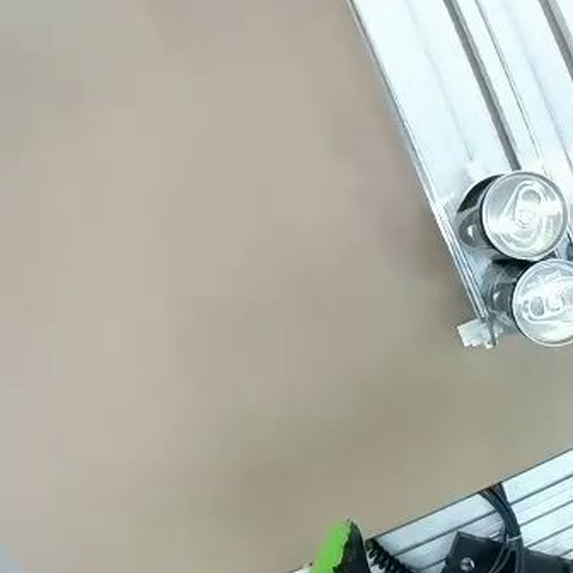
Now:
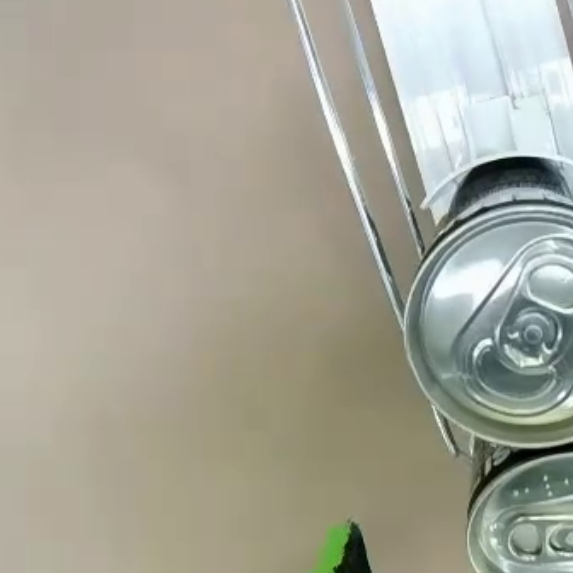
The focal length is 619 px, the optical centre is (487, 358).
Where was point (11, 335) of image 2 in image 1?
[178, 369]
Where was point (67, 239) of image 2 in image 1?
[227, 288]
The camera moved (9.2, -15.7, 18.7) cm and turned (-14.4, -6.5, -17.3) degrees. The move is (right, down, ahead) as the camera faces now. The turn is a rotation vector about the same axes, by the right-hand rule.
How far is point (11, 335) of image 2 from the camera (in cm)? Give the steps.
Match in image 1: (178, 369)
Lens distortion: too large to triangulate
Depth by eye ≈ 26.8 cm
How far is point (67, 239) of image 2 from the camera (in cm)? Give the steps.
Match in image 1: (227, 288)
Lens distortion: too large to triangulate
Depth by eye ≈ 24.5 cm
